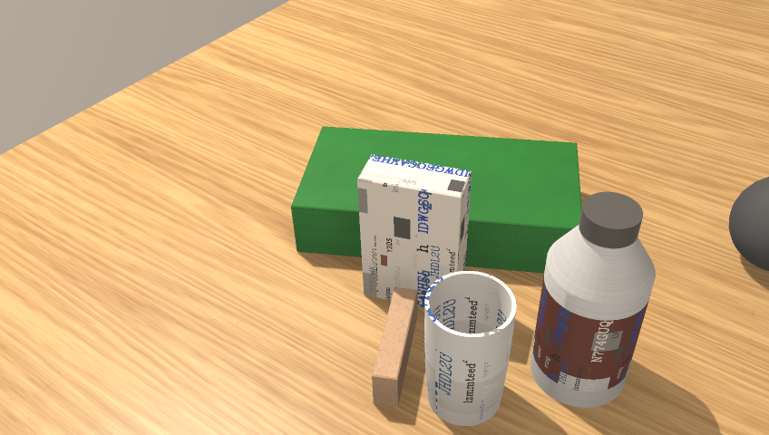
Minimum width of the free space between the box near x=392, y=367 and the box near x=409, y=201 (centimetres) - 1 centimetre
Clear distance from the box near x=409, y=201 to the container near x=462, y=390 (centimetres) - 4 centimetres
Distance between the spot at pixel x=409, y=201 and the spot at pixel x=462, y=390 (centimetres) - 11 centimetres
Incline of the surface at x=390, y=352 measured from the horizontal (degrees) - 0°
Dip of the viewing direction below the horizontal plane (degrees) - 40°
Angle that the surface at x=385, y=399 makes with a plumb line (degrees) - 0°
